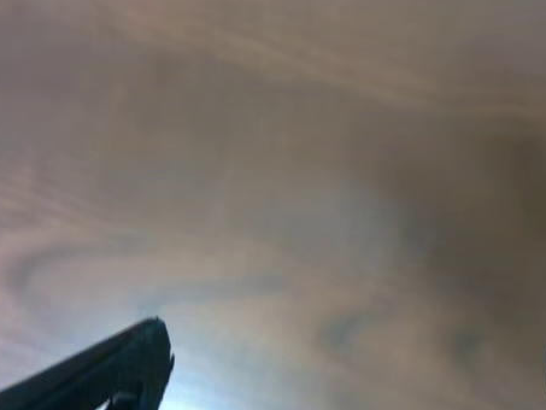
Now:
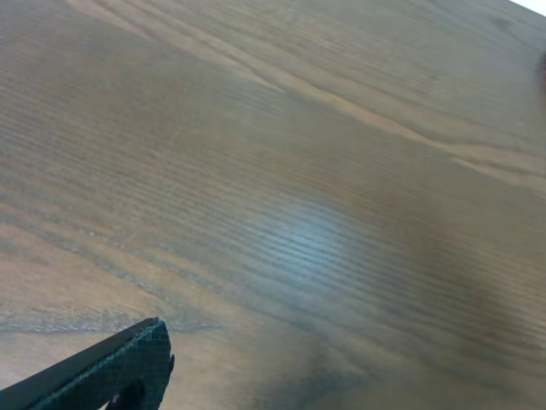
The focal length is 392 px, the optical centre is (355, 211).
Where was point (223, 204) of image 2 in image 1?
[282, 199]
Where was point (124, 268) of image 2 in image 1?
[228, 256]
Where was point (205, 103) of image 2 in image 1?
[254, 113]
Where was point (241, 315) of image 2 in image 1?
[306, 279]
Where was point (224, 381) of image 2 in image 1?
[302, 322]
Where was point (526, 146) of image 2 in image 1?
[538, 93]
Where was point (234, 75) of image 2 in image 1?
[271, 79]
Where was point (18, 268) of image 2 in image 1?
[168, 264]
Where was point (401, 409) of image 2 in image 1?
[418, 331]
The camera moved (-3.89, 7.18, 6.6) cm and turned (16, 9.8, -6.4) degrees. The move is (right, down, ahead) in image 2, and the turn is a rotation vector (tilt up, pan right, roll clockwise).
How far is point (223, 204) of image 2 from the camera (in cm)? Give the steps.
In image 1: (282, 199)
Lens distortion: small
Corrected for the turn = (282, 199) rotated by (-16, -9.8, 6.4) degrees = (202, 300)
Parallax in y = 300 - 204 = 96 px
Pixels from centre = 300 - 211 = 89 px
Depth = (focal length × move down - pixels from centre × move ahead) / parallax = (392 × 7.18 - 89 × 6.6) / 96 = (2814.56 - 587.4) / 96 = 2227.16 / 96 = 23.2 cm
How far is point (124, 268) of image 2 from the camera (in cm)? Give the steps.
In image 1: (228, 256)
Lens distortion: small
Corrected for the turn = (228, 256) rotated by (-16, -9.8, 6.4) degrees = (124, 361)
Parallax in y = 361 - 268 = 93 px
Pixels from centre = 361 - 211 = 150 px
Depth = (focal length × move down - pixels from centre × move ahead) / parallax = (392 × 7.18 - 150 × 6.6) / 93 = (2814.56 - 990) / 93 = 1824.56 / 93 = 19.6 cm
